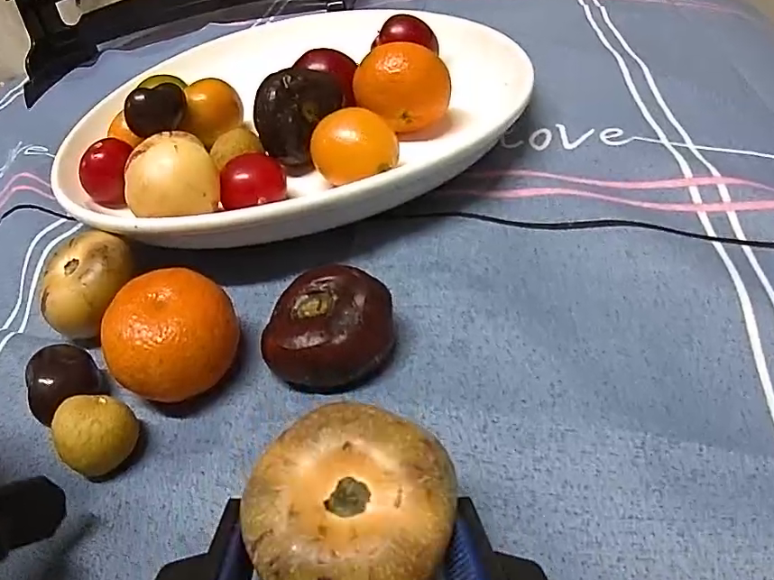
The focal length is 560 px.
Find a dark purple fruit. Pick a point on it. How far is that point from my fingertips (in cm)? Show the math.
Where the fingertips would meet: at (358, 526), depth: about 12.9 cm
Dark purple fruit: at (328, 323), depth: about 16.1 cm
Ahead = object depth - fingertip depth = 16.1 - 12.9 = 3.2 cm
Right of the fingertips: about -0.8 cm
Down from the fingertips: about -5.1 cm
Distance = sqrt(ahead^2 + right^2 + down^2) = sqrt(3.2^2 + (-0.8)^2 + (-5.1)^2) = 6.1 cm
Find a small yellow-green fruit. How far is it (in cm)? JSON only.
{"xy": [94, 435], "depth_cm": 14.9}
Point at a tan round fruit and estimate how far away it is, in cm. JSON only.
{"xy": [351, 506], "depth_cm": 10.2}
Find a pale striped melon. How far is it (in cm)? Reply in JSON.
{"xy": [82, 281], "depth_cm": 18.6}
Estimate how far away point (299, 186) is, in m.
0.235
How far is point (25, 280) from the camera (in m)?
0.236
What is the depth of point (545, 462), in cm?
14.0
